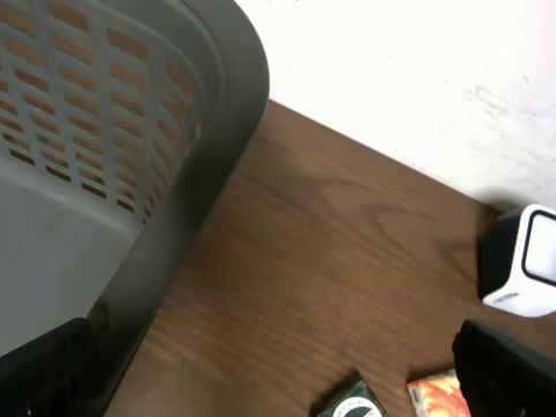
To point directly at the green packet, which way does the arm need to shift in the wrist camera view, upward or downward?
down
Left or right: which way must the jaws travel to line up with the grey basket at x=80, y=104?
left
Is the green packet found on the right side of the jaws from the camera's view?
yes
